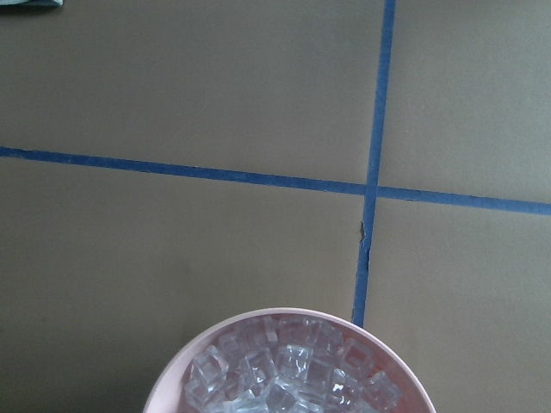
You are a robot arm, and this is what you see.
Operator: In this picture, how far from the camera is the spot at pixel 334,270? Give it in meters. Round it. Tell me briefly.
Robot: It's about 0.36 m away.
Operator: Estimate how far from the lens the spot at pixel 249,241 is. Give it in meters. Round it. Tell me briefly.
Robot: 0.37 m or so.
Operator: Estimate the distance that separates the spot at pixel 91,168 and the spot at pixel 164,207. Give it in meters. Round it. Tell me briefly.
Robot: I get 0.08 m.
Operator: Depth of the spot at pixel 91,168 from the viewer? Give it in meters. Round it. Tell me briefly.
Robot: That's 0.39 m.
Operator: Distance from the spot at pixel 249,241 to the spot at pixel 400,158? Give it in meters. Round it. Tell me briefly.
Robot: Roughly 0.16 m.
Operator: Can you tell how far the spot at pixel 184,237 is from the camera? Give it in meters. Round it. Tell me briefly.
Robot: Roughly 0.37 m from the viewpoint.
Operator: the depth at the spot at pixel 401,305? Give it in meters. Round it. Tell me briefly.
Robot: I'd say 0.35 m.
